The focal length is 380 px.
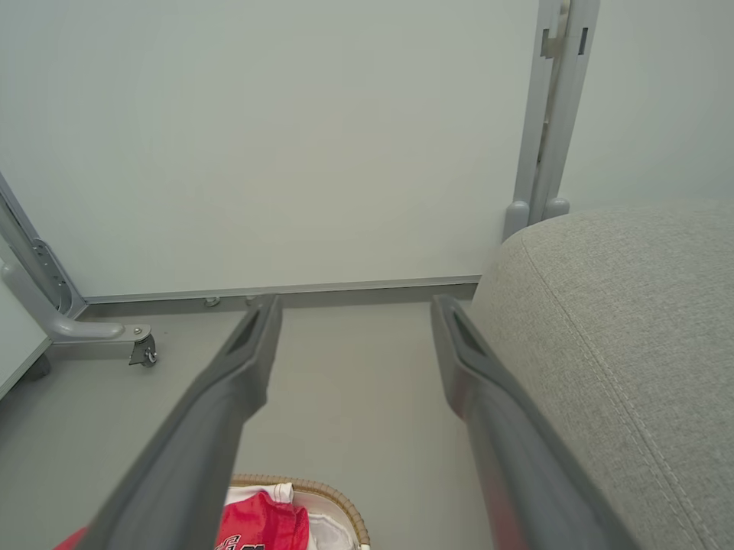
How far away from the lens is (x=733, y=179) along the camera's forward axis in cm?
62.8

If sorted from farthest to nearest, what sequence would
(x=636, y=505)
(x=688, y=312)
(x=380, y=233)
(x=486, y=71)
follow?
(x=380, y=233) → (x=486, y=71) → (x=688, y=312) → (x=636, y=505)

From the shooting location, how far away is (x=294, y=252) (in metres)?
0.733

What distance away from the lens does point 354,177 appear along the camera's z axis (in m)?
0.652

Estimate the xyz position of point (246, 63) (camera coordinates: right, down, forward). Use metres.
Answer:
(-0.181, -0.321, 0.551)

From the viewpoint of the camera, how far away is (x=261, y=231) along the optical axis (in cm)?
71.0

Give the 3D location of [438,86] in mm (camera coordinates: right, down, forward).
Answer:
(108, -286, 573)

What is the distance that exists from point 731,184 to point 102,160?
1.074 meters

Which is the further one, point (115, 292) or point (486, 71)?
point (115, 292)

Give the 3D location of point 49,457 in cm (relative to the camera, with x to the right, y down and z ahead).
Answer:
(-52.1, 30.1, 56.9)

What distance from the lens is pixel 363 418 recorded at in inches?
23.39

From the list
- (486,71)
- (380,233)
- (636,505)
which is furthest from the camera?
(380,233)

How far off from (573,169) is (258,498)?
2.143ft

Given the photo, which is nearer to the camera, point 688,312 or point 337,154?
point 688,312

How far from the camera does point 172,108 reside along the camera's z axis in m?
0.587

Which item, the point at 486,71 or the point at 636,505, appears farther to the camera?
the point at 486,71

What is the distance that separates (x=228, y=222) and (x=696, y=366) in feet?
2.217

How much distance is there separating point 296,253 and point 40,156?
1.628 feet

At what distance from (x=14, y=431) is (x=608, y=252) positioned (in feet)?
3.055

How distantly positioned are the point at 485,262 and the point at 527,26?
0.380 meters

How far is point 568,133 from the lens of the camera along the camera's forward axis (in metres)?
0.605

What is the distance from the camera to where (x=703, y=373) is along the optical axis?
227 millimetres

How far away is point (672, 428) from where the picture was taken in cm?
21.4
